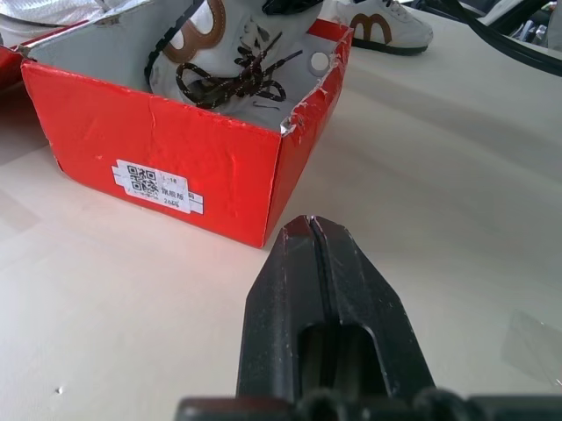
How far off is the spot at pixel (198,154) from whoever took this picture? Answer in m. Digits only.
0.183
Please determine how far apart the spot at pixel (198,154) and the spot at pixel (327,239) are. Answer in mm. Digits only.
121
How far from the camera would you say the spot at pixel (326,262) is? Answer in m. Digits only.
0.072
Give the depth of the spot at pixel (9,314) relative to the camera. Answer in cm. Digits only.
16.7
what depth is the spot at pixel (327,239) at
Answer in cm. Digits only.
8.0
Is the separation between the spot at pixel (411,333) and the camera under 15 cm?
Yes.
